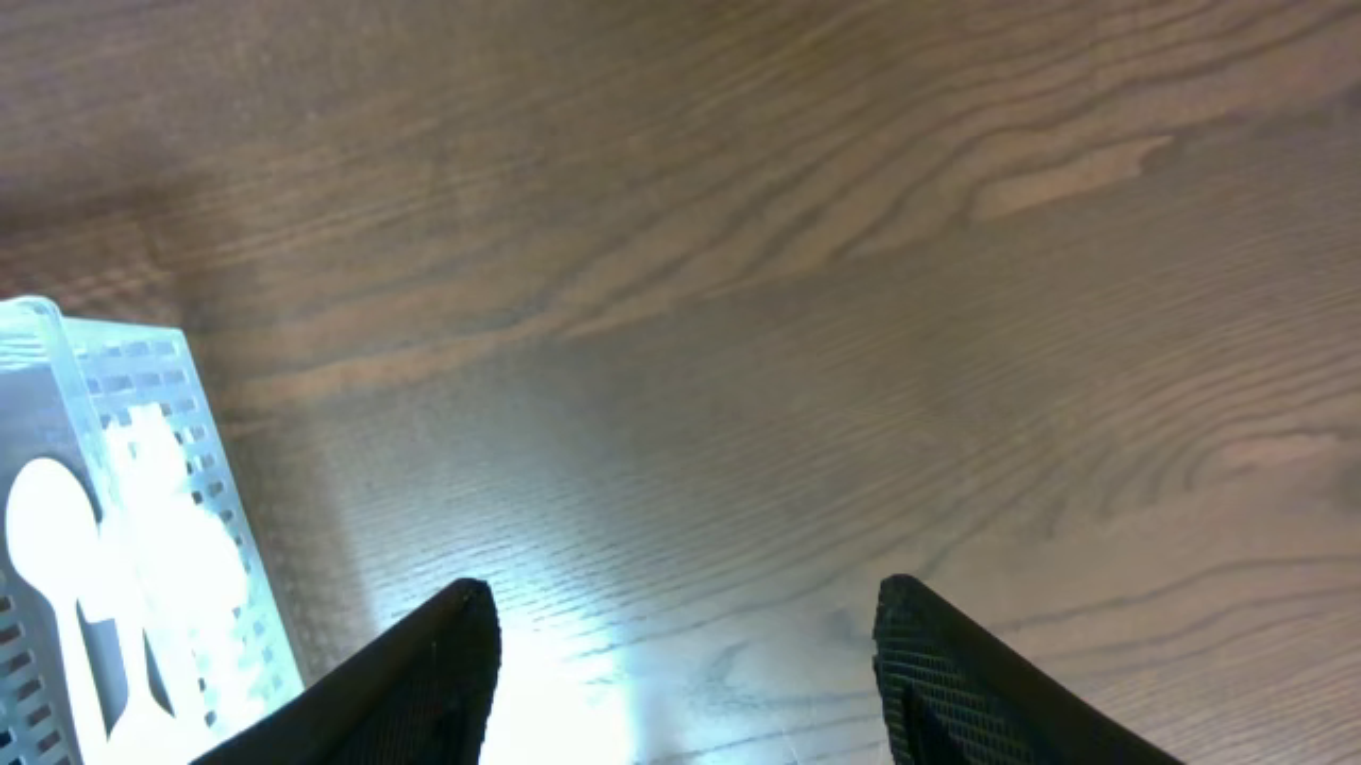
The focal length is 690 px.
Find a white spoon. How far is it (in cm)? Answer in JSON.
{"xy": [49, 513], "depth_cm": 32.1}
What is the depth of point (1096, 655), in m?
0.39
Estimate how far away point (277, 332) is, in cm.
33.2
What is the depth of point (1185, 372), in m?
0.38
